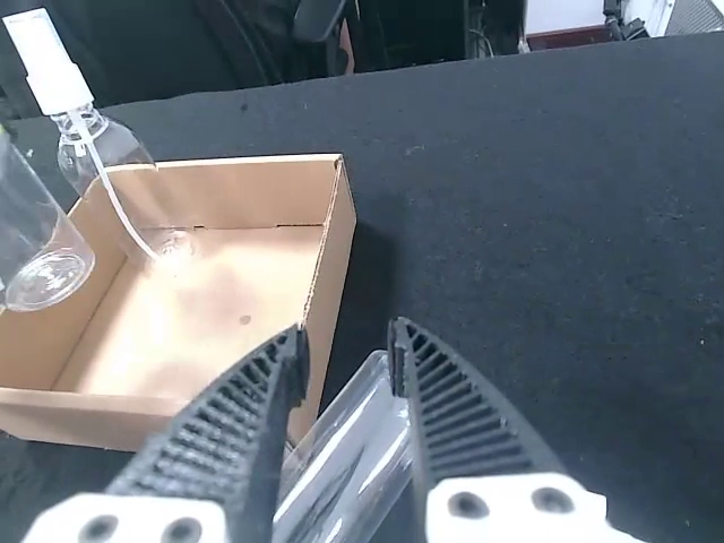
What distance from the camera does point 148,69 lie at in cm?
67.2

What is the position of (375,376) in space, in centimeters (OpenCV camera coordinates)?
(0.8, 4.8, 22.5)

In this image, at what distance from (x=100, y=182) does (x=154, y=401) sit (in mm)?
126

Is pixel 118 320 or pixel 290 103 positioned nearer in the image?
pixel 118 320

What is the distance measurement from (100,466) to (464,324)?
0.18 m

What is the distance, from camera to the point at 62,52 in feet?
0.73

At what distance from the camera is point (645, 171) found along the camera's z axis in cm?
28.3

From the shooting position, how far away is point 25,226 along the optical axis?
207mm

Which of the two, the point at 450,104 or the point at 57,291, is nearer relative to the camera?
the point at 57,291

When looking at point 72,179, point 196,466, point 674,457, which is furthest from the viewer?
point 72,179

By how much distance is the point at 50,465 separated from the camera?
0.25 meters

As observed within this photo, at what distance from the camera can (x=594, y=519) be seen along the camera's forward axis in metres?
0.07

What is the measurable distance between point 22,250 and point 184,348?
92mm

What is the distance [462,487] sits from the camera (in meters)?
0.08

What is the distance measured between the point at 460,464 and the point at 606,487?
13.8 centimetres

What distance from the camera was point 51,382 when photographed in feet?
0.88

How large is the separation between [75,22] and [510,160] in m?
0.56

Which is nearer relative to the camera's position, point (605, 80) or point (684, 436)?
point (684, 436)

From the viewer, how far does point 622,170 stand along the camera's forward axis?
287 millimetres

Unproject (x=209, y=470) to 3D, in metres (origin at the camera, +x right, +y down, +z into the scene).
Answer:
(-0.025, 0.034, 0.087)

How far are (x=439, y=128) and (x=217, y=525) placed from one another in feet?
1.02

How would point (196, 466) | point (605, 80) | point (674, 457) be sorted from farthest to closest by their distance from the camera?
point (605, 80), point (674, 457), point (196, 466)

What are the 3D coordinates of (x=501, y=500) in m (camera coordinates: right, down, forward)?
(0.022, 0.035, 0.077)
